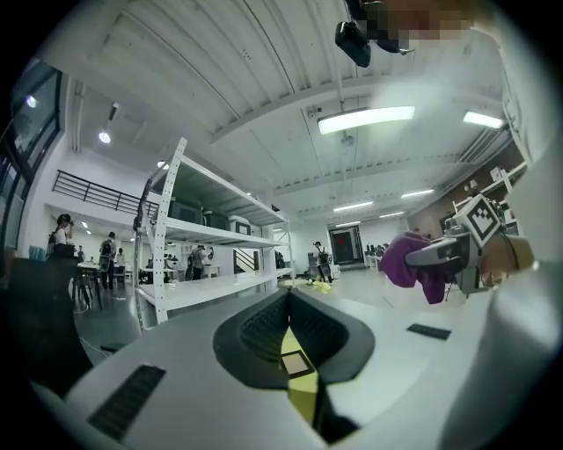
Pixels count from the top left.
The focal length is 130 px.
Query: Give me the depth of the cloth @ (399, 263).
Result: 0.21 metres
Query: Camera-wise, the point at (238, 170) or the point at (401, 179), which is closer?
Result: The point at (238, 170)
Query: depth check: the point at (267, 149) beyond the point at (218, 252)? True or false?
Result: False
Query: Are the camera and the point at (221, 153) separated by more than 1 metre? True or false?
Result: True
